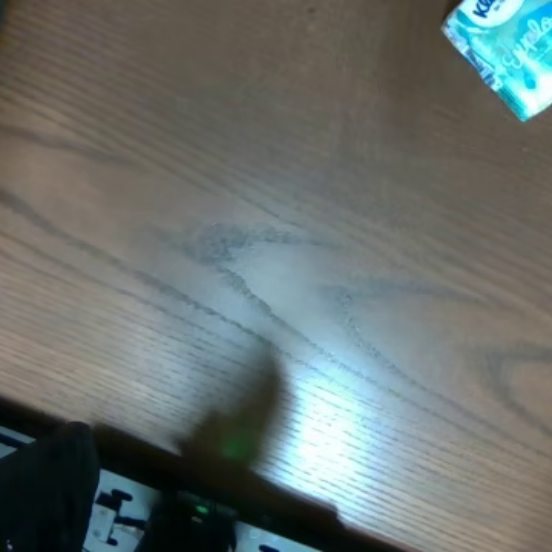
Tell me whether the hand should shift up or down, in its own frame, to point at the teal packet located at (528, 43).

up

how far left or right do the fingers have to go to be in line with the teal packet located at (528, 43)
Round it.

right 11 cm

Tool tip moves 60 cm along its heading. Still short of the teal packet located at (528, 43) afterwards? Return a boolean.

false

